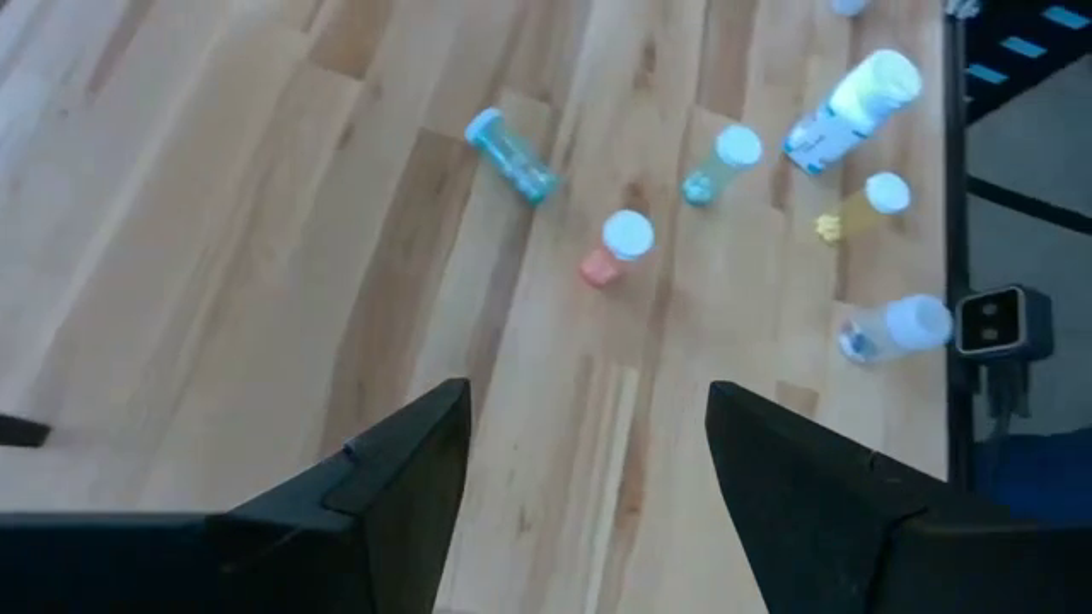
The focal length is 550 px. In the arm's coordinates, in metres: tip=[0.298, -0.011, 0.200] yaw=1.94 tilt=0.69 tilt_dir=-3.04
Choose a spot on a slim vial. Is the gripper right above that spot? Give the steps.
Slim vial: pixel (490, 137)
Spot straight below the gripper: (487, 463)
Error right in the image ~ -0.008 m
Error up in the image ~ 0.198 m
Image right, in the arm's axes = (cos(yaw), sin(yaw)) = (cos(1.94), sin(1.94)) = (-0.361, 0.933)
Image up, in the arm's axes = (-sin(yaw), cos(yaw)) = (-0.933, -0.361)
Move = error right * image right + error up * image up = -0.008 * (-0.361, 0.933) + 0.198 * (-0.933, -0.361) = (-0.182, -0.079) m
Goal = tip + move = (0.298, -0.011) + (-0.182, -0.079) = (0.116, -0.090) m
Length of the move = sqrt((-0.182)**2 + (-0.079)**2) = 0.198 m
Lined up (within 0.02 m)? 0.198 >= 0.02, so no
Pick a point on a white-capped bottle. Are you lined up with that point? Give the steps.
White-capped bottle: pixel (877, 87)
Spot straight below the gripper: (487, 463)
Error right in the image ~ 0.232 m
Error up in the image ~ 0.231 m
Image right, in the arm's axes = (cos(yaw), sin(yaw)) = (cos(1.94), sin(1.94)) = (-0.361, 0.933)
Image up, in the arm's axes = (-sin(yaw), cos(yaw)) = (-0.933, -0.361)
Move = error right * image right + error up * image up = 0.232 * (-0.361, 0.933) + 0.231 * (-0.933, -0.361) = (-0.299, 0.133) m
Goal = tip + move = (0.298, -0.011) + (-0.299, 0.133) = (-0.001, 0.122) m
Length of the move = sqrt((-0.299)**2 + 0.133**2) = 0.327 m
Lined up (within 0.02 m)? 0.327 >= 0.02, so no
